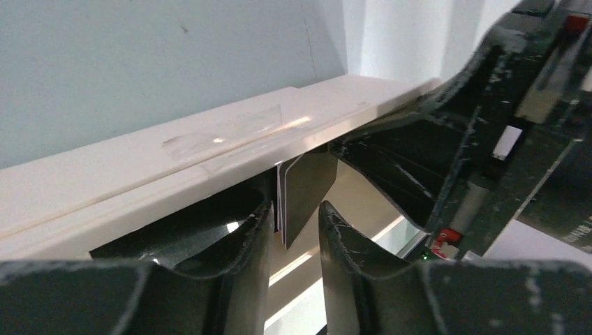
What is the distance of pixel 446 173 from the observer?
0.461ft

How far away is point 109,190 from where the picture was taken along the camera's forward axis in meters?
0.080

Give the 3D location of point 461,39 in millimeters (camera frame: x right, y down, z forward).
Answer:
(167, -131, 304)

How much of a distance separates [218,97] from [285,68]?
43 mm

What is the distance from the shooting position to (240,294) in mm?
66

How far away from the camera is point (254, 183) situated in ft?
0.450

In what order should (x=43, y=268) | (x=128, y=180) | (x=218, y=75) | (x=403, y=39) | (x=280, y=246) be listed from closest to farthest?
(x=43, y=268) → (x=128, y=180) → (x=218, y=75) → (x=280, y=246) → (x=403, y=39)

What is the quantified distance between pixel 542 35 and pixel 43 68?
0.528 feet

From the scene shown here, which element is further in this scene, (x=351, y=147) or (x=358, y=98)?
(x=351, y=147)

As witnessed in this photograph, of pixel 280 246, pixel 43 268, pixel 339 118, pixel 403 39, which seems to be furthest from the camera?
pixel 403 39

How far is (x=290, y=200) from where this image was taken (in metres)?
0.159

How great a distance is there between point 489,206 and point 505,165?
0.016 metres

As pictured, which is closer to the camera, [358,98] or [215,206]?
[215,206]

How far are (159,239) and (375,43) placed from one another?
188mm

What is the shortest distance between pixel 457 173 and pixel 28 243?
0.449 ft

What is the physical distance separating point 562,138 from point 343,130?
6.7 centimetres

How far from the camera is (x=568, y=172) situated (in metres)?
0.100

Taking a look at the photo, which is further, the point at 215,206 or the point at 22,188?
the point at 215,206

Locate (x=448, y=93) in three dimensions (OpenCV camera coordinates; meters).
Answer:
(0.059, -0.029, 0.117)

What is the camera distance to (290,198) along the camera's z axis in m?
0.160

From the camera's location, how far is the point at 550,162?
8.6 centimetres

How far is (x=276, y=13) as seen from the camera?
15.2 centimetres

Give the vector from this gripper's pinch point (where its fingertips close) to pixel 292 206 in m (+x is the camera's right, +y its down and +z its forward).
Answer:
(-0.002, 0.002, 0.014)

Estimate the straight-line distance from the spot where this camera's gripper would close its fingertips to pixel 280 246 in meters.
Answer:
0.035

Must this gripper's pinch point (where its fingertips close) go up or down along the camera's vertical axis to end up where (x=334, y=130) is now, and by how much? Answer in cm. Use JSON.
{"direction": "up", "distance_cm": 3.3}

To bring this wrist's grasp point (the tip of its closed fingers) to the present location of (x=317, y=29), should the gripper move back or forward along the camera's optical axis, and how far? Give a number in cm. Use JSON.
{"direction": "forward", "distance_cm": 2.5}

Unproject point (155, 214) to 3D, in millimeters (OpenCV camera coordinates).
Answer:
(-38, 12, 79)
